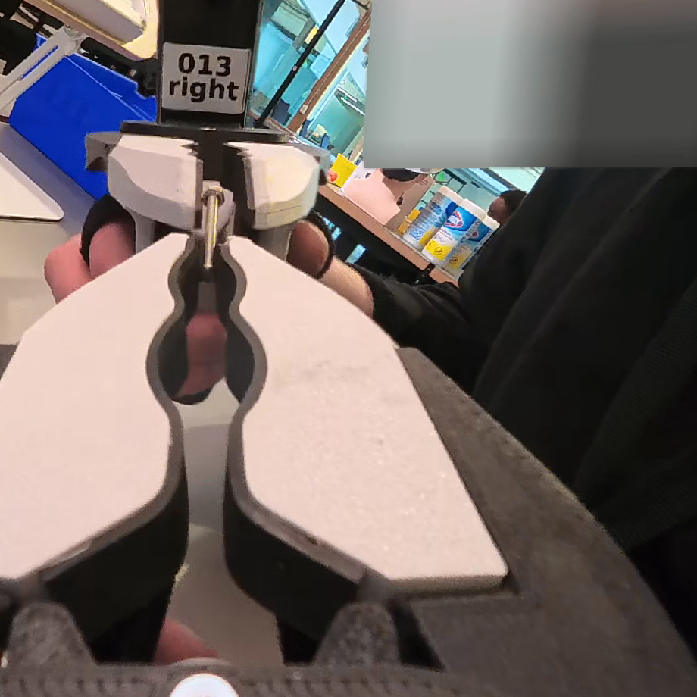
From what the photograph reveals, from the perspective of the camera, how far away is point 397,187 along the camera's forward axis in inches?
78.13

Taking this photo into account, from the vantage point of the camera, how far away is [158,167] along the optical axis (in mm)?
157

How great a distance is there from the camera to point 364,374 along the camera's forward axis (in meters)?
0.093

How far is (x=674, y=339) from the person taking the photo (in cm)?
26.7

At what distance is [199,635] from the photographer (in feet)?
0.833

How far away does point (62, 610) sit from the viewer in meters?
0.057
